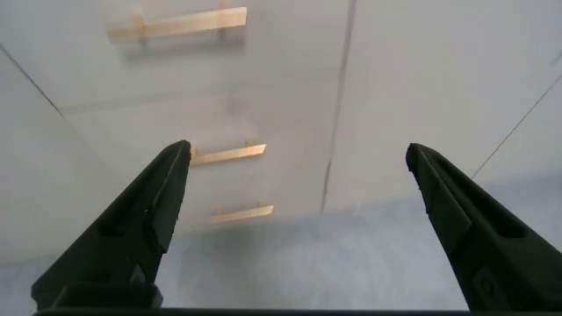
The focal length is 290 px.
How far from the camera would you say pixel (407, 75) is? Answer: 498 mm
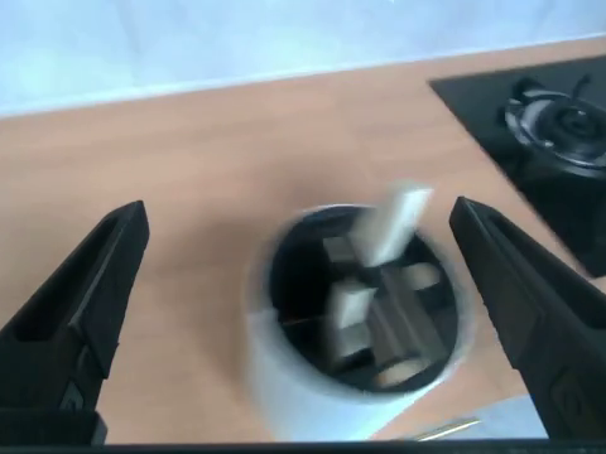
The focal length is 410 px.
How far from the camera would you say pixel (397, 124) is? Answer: 710 mm
